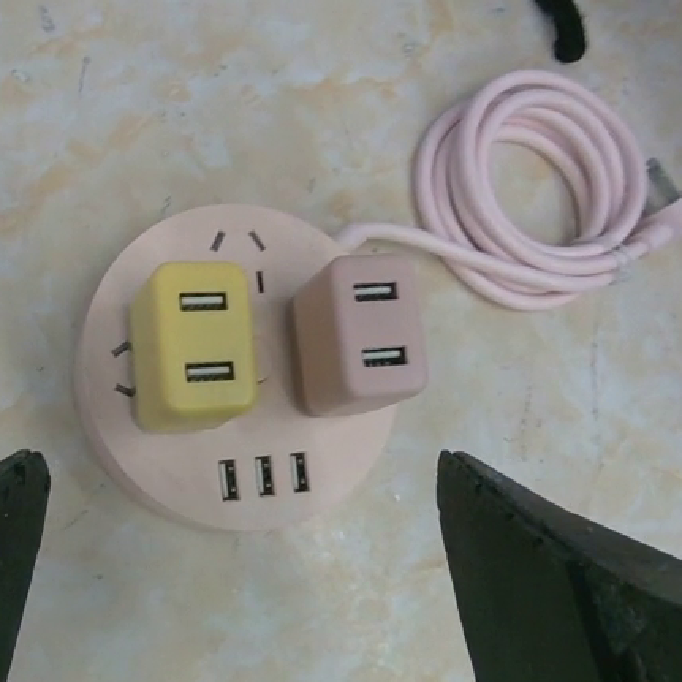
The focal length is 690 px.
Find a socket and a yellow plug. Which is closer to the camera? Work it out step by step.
Socket: pixel (255, 473), depth ≈ 21.4 cm
Yellow plug: pixel (189, 323), depth ≈ 16.9 cm
Comparison: 16.9 < 21.4
Closer: yellow plug
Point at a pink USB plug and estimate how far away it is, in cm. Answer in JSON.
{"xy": [356, 307], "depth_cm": 18.2}
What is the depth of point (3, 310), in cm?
22.9
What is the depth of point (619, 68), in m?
0.338
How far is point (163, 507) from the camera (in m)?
0.207
